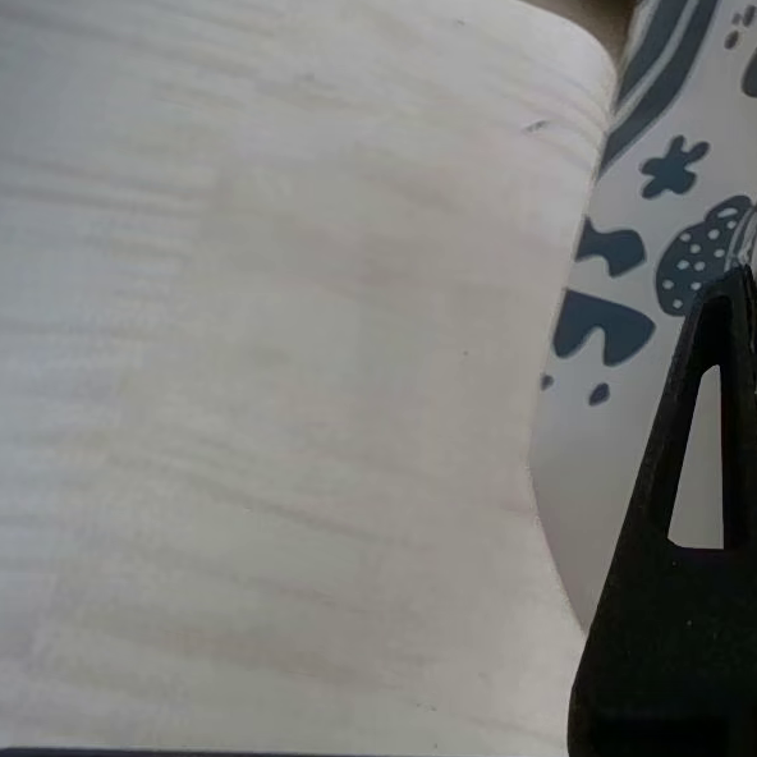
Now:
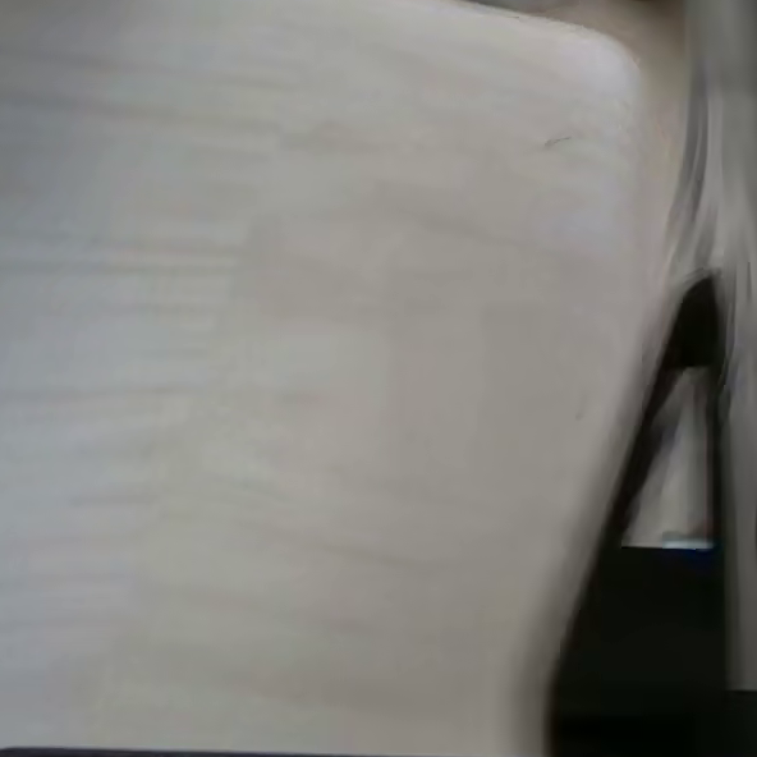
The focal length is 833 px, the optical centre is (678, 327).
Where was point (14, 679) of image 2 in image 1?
out of view
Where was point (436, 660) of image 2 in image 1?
[389, 632]
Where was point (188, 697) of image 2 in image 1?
[130, 652]
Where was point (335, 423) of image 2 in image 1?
[298, 385]
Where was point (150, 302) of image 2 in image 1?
[109, 238]
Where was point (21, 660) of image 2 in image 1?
out of view
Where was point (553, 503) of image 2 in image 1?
[511, 485]
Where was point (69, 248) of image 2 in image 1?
[22, 171]
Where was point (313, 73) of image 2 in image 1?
[294, 26]
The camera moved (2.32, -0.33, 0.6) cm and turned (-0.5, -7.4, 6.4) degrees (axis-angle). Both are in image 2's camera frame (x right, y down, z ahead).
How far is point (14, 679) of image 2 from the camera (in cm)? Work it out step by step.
Match in image 1: out of view, so can't triangulate
Depth ≈ 17.2 cm
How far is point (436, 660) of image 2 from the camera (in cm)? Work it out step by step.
Match in image 1: (389, 632)
Lens distortion: small
With the camera's turn undone = (389, 632) rotated by (0.5, 7.4, -6.4) degrees = (539, 637)
Shift in x = 539 − 436 = 103 px
Pixels from centre = 539 − 678 = -139 px
Depth = (focal length × move right − pixels from centre × move ahead) / shift = (833 × 2.32 − (-139) × 0.6) / 103 = (1932.56 − (-83.4)) / 103 = 2015.96 / 103 = 19.6 cm
